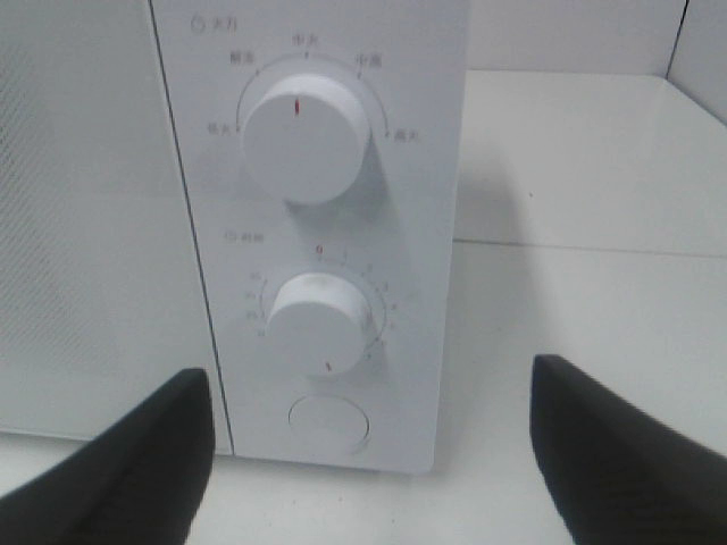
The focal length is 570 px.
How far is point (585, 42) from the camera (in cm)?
87.2
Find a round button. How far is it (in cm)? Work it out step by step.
Position in the image: (329, 420)
Endpoints: (290, 409), (367, 435)
Apparent span = sqrt((367 - 290)**2 + (435 - 409)**2) = 81 px
Physical span ~ 3.5 cm
Depth = focal length * physical span / apparent span = 570 * 3.5 / 81 = 24.6 cm
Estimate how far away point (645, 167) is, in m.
0.608
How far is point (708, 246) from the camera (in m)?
0.466
